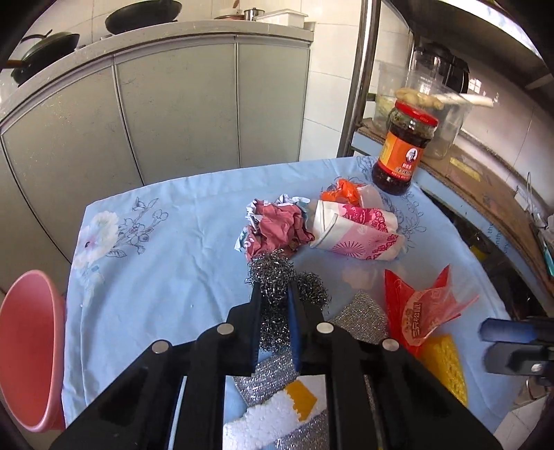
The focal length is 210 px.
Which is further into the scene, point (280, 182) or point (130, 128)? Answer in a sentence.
It's point (130, 128).
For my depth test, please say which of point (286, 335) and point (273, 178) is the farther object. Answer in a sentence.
Point (273, 178) sits farther back.
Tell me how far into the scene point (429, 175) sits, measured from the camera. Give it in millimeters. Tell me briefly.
About 310 mm.
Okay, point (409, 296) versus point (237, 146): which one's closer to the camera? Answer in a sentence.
Point (409, 296) is the nearer one.
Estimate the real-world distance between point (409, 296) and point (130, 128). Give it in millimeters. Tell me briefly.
703 mm
